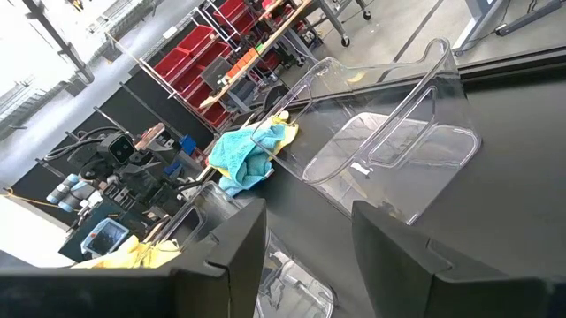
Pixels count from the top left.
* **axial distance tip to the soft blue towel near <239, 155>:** 16 inches
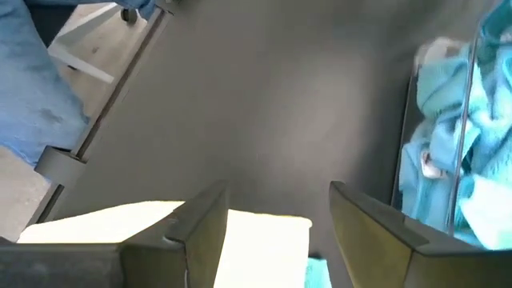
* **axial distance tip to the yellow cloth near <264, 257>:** 3 inches
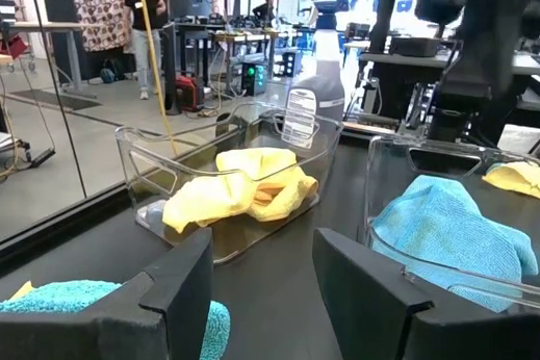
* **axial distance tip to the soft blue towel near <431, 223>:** 6 inches
